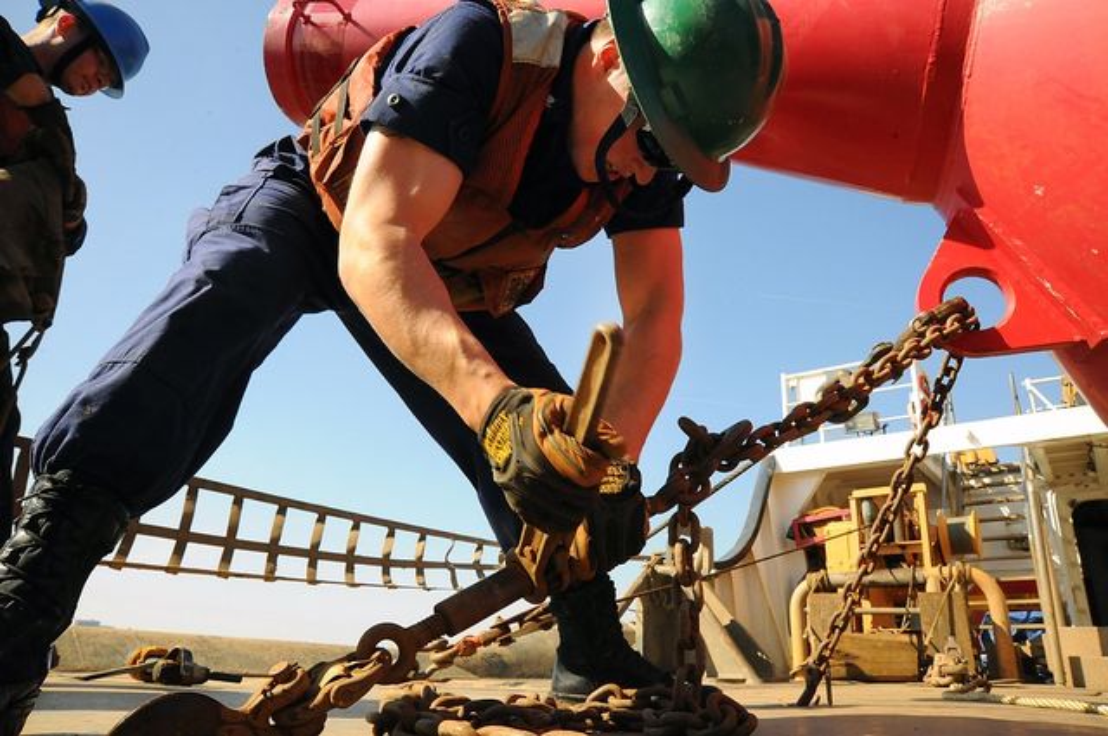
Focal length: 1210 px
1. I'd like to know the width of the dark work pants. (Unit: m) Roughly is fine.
0.4 meters.
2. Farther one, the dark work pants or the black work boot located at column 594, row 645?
The black work boot.
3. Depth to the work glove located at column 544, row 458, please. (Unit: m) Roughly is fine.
1.5 meters.
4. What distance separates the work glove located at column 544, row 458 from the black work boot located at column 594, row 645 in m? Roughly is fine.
1.0 meters.
